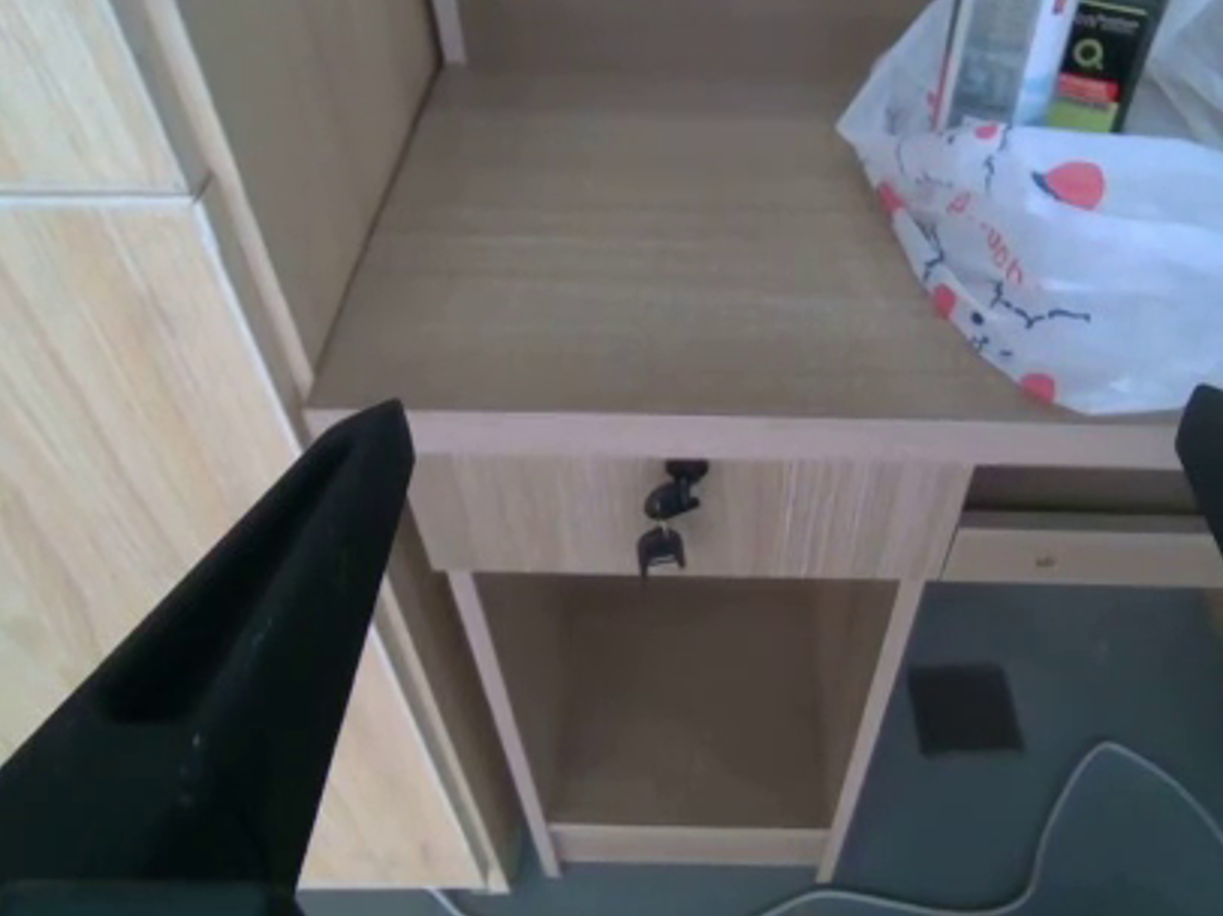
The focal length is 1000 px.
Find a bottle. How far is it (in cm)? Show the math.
Location: (995, 4)
Endpoints: (956, 6), (1068, 32)
Size in pixels = sqrt((1068 - 956)**2 + (32 - 6)**2) = 115 px
Real size ~ 5.2 cm
Depth = focal length * real size / size in pixels = 1000 * 5.2 / 115 = 45.2 cm
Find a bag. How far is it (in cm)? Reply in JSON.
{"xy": [1131, 257], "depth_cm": 41.3}
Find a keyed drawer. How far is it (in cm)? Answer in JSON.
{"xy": [522, 513], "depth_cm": 53.3}
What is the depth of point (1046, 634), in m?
1.189
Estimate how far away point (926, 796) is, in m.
1.072
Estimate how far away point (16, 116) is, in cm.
35.3
